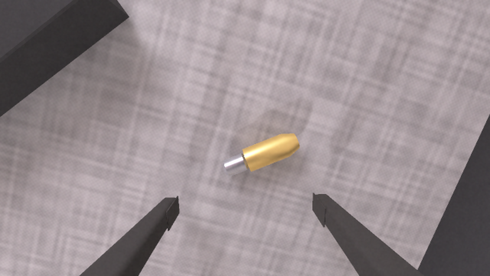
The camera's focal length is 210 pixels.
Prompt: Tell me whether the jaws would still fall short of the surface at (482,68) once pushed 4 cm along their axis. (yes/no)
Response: No.

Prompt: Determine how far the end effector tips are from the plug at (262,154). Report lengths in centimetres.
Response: 2.9 cm, roughly.

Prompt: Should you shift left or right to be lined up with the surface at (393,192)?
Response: I'm going with right.

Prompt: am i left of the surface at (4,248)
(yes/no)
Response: No.

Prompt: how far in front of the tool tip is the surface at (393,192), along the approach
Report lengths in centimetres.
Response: Something like 1.7 cm.

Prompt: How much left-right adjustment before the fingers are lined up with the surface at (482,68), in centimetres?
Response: Around 14.2 cm right.

